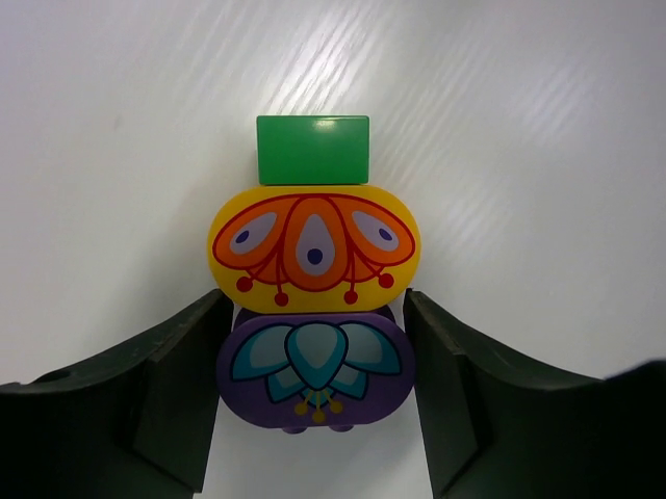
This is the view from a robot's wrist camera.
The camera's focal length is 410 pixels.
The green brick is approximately 1.7 centimetres in width.
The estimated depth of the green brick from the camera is 10.3 centimetres.
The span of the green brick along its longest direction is 2.8 centimetres.
